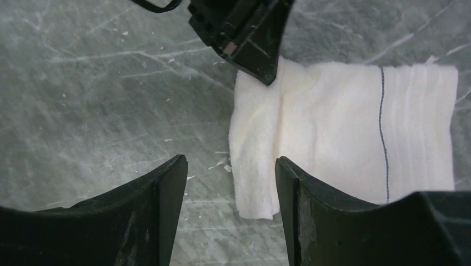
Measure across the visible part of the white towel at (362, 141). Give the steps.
Physical size: about 23.6 cm
Edge pixels: (229, 137), (451, 145)
Size in the image = sqrt((451 - 229)^2 + (145 - 137)^2) = 222 px
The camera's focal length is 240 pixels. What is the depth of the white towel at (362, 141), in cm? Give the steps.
Depth = focal length * physical size / size in the image = 240 * 23.6 / 222 = 25.5 cm
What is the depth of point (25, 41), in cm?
28.8
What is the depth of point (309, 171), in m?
0.249
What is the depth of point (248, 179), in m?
0.237
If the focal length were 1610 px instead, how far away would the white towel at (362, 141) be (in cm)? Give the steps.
Depth = focal length * physical size / size in the image = 1610 * 23.6 / 222 = 171.2 cm
